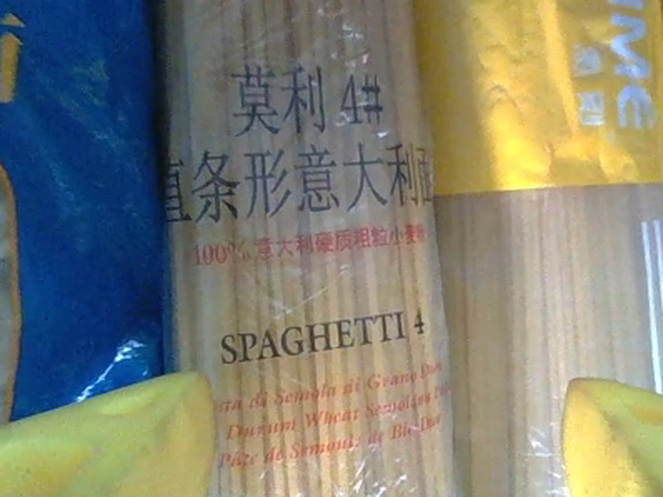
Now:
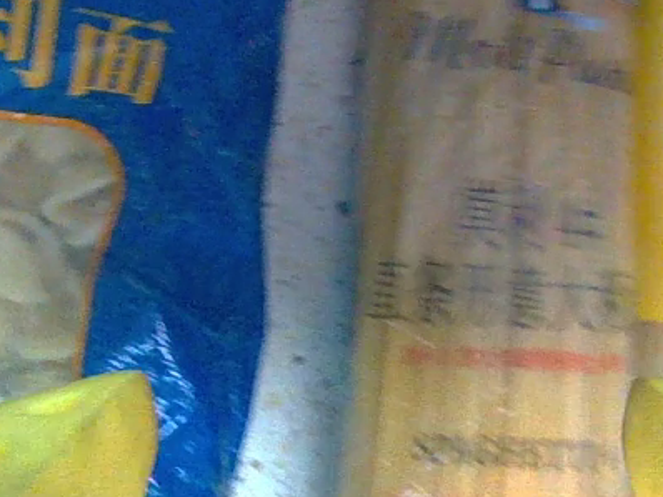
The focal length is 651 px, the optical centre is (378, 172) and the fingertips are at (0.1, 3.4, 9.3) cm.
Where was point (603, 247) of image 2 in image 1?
[391, 121]
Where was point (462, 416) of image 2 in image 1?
[264, 309]
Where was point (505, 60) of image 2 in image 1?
out of view
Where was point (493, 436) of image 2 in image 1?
[299, 325]
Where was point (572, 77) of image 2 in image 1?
out of view
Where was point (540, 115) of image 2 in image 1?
out of view
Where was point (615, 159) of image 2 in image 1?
[393, 33]
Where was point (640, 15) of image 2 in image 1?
out of view
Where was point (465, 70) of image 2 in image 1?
out of view
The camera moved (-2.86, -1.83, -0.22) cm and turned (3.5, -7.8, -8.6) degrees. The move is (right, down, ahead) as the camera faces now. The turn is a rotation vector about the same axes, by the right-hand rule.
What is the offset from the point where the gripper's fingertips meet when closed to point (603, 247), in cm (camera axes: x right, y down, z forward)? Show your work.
In image 1: (391, 121)
Lens distortion: small
With the camera's turn undone = (391, 121) rotated by (-3.5, 7.8, 8.6) degrees = (485, 170)
Parallax in x = 485 − 603 = -118 px
Pixels from centre = 485 − 378 = 107 px
Depth = (focal length × move right − pixels from centre × move ahead) / parallax = (651 × (-2.86) − 107 × (-0.22)) / (-118) = (-1861.86 − (-23.54)) / (-118) = -1838.32 / (-118) = 15.6 cm
Right of the camera = (x − centre x) × depth / focal length = (603 − 378) × 15.6 / 651 = 5.4 cm
Down from the camera = (y − centre y) × depth / focal length = (247 − 172) × 15.6 / 651 = 1.8 cm
Offset = (right, down, depth) − fingertips = (5.4, 1.8, 15.6) − (0.1, 3.4, 9.3) = (5.3, -1.6, 6.3) cm
Between the fingers? no
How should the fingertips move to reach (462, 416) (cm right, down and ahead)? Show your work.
In image 1: (264, 309)
Lens distortion: small
With the camera's turn undone = (264, 309) rotated by (-3.5, 7.8, 8.6) degrees = (330, 336)
Parallax in x = 330 − 462 = -132 px
Pixels from centre = 330 − 378 = -48 px
Depth = (focal length × move right − pixels from centre × move ahead) / parallax = (651 × (-2.86) − (-48) × (-0.22)) / (-132) = (-1861.86 − 10.56) / (-132) = -1872.42 / (-132) = 14.2 cm
Right of the camera = (x − centre x) × depth / focal length = (462 − 378) × 14.2 / 651 = 1.8 cm
Down from the camera = (y − centre y) × depth / focal length = (416 − 172) × 14.2 / 651 = 5.3 cm
Offset = (right, down, depth) − fingertips = (1.8, 5.3, 14.2) − (0.1, 3.4, 9.3) = (1.7, 1.9, 4.9) cm
Between the fingers? no
